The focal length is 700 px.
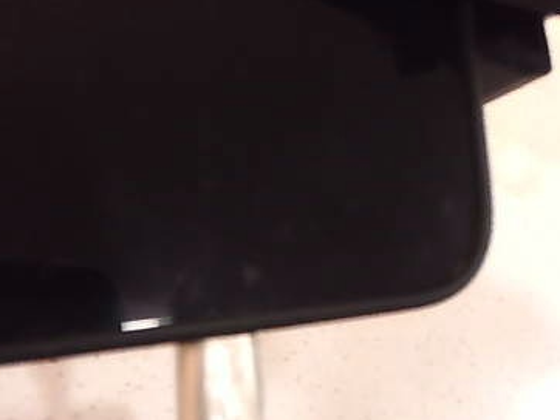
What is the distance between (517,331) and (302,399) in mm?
108

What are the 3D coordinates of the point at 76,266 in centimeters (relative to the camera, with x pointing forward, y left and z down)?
(7.4, 2.1, 0.6)

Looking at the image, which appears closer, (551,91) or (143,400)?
(143,400)

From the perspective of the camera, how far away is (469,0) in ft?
0.314

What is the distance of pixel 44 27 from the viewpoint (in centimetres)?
7.6

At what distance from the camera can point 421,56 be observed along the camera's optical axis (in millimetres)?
92

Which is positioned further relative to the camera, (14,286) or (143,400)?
(143,400)

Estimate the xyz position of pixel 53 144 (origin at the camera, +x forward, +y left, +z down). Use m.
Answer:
(0.075, 0.023, -0.007)

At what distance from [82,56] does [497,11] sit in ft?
0.210

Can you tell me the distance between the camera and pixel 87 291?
7.4 cm

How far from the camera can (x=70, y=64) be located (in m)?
0.076

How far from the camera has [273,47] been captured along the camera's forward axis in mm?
85

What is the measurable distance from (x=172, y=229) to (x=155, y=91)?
0.015m

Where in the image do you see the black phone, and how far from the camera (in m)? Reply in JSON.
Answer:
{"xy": [160, 128], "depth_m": 0.079}

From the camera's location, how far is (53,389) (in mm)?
161

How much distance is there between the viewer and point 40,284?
0.073 m

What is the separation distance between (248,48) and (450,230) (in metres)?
0.033

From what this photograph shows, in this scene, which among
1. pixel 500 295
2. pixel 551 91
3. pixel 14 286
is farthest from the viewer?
pixel 551 91
